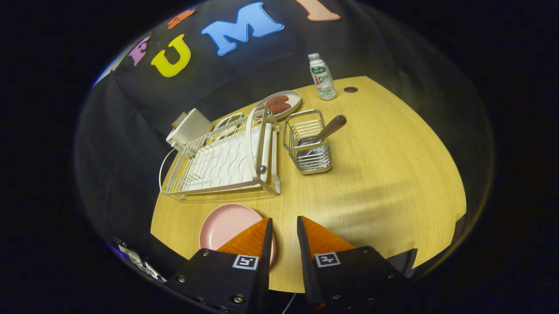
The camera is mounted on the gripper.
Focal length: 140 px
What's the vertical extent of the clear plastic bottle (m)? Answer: Its top is 0.183 m up.
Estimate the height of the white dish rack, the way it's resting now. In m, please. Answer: It stands 0.126 m high.
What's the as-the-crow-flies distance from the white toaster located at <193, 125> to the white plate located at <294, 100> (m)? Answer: 0.460 m
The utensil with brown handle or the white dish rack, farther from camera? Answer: Probably the white dish rack.
